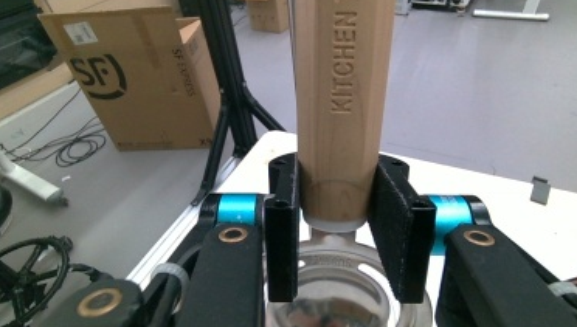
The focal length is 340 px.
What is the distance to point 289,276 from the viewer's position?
0.264 ft

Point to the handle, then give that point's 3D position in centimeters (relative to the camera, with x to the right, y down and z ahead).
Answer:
(343,79), at (1.4, -2.2, 8.6)

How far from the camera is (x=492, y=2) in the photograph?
273.7cm

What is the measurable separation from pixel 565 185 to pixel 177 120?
1676mm

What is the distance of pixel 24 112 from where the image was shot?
230.5cm

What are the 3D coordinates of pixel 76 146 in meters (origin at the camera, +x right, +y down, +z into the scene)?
(-1.172, -0.094, 1.893)

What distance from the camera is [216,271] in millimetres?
61

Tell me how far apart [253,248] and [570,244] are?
0.52 m

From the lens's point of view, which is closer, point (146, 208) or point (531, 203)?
point (531, 203)

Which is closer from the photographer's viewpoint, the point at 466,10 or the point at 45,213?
the point at 45,213

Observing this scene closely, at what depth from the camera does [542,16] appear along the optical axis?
94.58 inches

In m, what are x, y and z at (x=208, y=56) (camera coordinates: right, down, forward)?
(-0.365, -0.490, 1.553)

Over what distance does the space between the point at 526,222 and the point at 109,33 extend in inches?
59.27

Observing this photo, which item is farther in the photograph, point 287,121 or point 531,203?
point 287,121

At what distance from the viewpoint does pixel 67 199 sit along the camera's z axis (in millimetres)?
1555

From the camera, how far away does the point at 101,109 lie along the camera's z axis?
1623 mm

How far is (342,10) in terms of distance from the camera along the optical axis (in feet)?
0.26

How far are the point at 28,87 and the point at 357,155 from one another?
10.325 feet

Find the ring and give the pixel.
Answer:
(346, 309)
